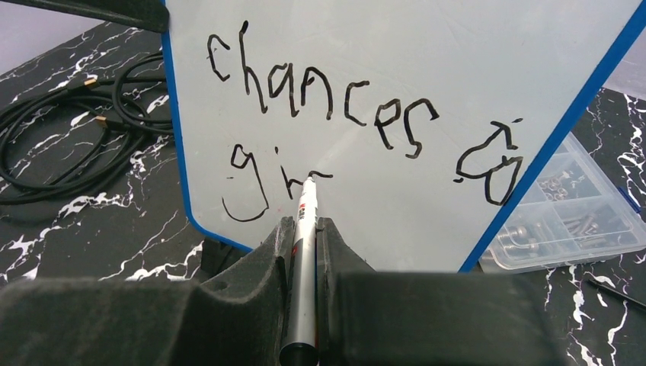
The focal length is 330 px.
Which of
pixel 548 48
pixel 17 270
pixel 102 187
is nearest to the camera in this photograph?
pixel 548 48

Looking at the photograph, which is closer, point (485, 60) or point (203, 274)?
point (485, 60)

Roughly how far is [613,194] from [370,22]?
288 mm

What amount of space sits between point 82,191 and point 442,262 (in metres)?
0.336

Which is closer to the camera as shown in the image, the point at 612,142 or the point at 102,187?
the point at 102,187

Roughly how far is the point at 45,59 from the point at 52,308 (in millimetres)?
569

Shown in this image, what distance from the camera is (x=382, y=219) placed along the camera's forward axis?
0.198 m

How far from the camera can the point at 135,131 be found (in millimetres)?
365

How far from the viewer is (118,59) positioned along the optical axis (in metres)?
0.445

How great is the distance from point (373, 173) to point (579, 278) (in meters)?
0.243

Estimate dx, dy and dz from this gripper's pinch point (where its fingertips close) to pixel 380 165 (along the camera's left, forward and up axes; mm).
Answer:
(-38, 28, 28)

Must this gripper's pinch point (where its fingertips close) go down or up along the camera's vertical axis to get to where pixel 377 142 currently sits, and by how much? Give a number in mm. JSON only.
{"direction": "up", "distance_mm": 40}

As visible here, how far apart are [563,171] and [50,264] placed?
465mm

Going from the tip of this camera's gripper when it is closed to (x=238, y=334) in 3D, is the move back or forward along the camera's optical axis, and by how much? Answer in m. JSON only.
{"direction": "back", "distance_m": 0.104}

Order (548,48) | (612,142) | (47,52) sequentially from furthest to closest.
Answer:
(47,52) > (612,142) > (548,48)

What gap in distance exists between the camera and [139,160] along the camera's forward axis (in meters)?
0.348

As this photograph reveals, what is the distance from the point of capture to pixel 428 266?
0.676 feet

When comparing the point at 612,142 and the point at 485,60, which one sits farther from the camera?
the point at 612,142

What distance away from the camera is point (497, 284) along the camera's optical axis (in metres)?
0.034

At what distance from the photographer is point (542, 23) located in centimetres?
12.1

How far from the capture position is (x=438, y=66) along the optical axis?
0.140 meters

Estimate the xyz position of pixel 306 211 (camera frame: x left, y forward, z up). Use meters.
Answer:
(0.008, 0.151, -0.012)

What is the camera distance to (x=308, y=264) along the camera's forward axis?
10.4 centimetres

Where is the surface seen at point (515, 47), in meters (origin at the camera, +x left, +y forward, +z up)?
(-0.075, 0.127, 0.054)

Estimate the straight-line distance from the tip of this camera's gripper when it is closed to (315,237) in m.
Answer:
0.025

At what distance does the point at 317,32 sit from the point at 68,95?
14.99 inches

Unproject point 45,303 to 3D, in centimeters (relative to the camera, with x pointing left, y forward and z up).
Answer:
(2.7, 3.2, -1.2)
